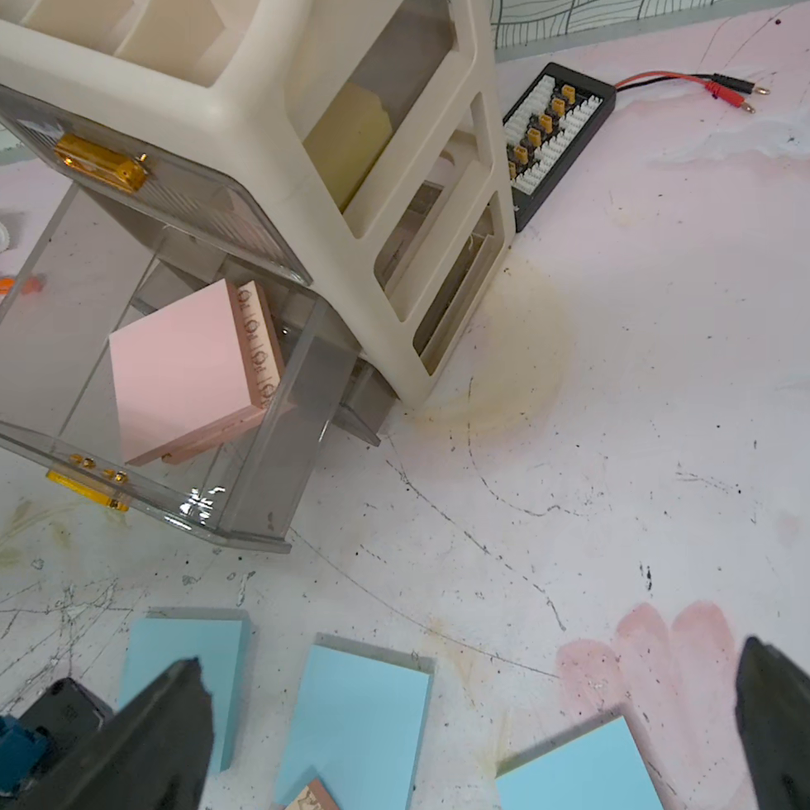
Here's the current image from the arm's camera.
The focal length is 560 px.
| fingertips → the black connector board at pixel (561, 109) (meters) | 0.448 |
